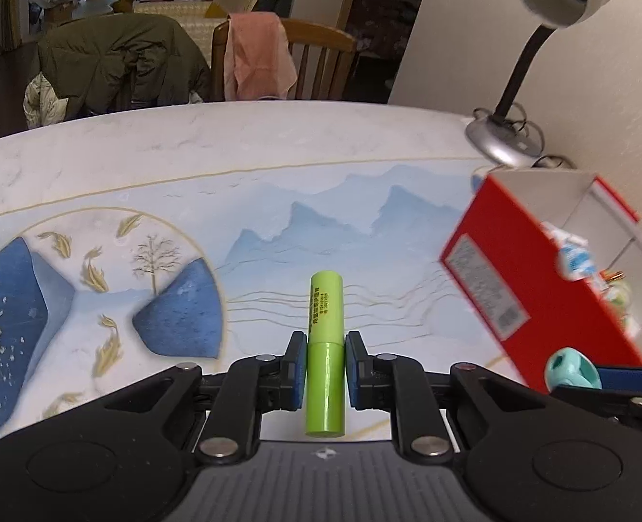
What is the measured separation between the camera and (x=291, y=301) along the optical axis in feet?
0.920

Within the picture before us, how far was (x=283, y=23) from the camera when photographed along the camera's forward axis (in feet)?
2.967

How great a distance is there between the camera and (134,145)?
0.375 m

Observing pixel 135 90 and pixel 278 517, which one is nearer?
pixel 278 517

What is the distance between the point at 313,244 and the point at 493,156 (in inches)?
16.35

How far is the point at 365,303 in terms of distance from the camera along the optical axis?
0.293m

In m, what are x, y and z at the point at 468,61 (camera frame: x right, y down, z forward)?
(0.411, -0.554, 0.836)

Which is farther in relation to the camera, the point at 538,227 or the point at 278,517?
the point at 538,227

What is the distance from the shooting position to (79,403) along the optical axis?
0.185 m

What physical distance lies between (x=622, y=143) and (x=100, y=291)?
895 mm

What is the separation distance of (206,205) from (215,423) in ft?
0.957

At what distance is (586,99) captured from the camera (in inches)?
22.66

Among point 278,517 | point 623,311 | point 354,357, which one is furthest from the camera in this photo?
point 623,311

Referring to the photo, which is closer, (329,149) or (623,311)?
(623,311)

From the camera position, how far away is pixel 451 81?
2.988 feet

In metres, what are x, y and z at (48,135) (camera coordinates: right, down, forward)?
(-0.365, -0.165, 0.360)

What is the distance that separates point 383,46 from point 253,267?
11.333 ft

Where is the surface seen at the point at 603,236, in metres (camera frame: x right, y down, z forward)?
(0.396, -0.032, 0.392)

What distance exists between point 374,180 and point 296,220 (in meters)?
0.132

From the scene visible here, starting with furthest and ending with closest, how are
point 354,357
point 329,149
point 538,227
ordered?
point 329,149
point 538,227
point 354,357

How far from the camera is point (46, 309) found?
0.721ft

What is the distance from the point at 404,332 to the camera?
282 millimetres

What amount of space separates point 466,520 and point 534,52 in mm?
699
